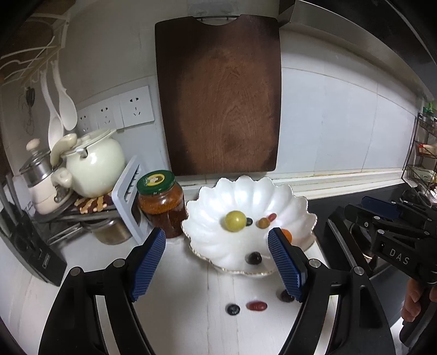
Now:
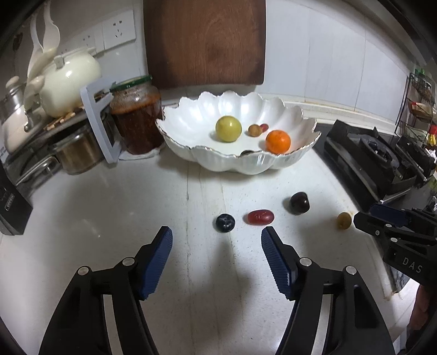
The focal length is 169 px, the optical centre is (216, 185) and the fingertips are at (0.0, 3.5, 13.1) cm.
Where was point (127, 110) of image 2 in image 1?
[155, 212]
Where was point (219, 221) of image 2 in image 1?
[229, 309]
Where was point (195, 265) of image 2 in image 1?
[212, 335]
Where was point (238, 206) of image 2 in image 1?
[244, 297]
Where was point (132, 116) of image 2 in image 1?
[159, 216]
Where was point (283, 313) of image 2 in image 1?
out of view
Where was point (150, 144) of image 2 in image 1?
[175, 232]
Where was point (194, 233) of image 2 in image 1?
[212, 314]
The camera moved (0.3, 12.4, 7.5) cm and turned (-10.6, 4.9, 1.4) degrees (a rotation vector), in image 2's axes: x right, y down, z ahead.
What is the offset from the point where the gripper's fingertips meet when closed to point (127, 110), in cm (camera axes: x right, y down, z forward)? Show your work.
In image 1: (155, 212)
Lens distortion: too large to triangulate
Depth by eye ≈ 23.4 cm
Right of the camera ≈ -14.9 cm
Down from the camera ≈ -12.6 cm
From the fingertips = (right, down, depth) - fingertips = (-14.9, -12.6, 23.4) - (0.0, 3.5, 13.1) = (-14.9, -16.1, 10.3) cm
Would closing now pinch that exact spot? no
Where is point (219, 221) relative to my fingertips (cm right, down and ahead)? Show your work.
In image 1: (229, 309)
Lens distortion: too large to triangulate
Depth by eye ≈ 18.7 cm
Right of the camera = (x - centre x) * depth / focal length = (219 - 216) * 18.7 / 169 = 0.3 cm
Down from the camera = (y - centre y) * depth / focal length = (221 - 185) * 18.7 / 169 = 4.0 cm
From the fingertips = (right, down, depth) - fingertips = (0.3, 4.0, 18.7) - (0.0, 3.5, 13.1) = (0.3, 0.5, 5.6) cm
Would closing now pinch that exact spot? no
